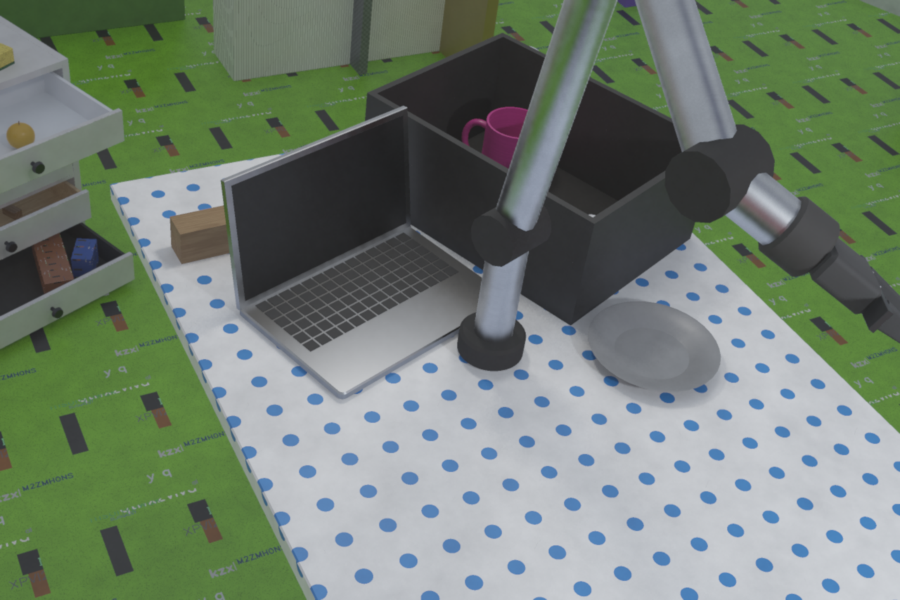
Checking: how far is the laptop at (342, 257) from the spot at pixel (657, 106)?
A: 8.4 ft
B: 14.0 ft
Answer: A
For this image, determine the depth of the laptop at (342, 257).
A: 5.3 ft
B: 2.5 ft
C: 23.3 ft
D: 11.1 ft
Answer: A
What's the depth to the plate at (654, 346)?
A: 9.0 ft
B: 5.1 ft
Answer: B
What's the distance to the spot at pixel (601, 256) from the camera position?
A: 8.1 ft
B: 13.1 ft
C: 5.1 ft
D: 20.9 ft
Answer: C
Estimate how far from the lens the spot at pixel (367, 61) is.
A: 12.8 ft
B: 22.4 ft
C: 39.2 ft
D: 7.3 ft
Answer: A
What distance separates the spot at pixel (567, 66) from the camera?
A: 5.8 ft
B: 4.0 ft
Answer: B
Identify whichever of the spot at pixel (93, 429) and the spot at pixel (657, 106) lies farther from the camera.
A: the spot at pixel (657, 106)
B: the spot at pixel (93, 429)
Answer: A
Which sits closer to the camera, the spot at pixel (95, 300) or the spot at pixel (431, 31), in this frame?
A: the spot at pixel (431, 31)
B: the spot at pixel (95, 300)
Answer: B
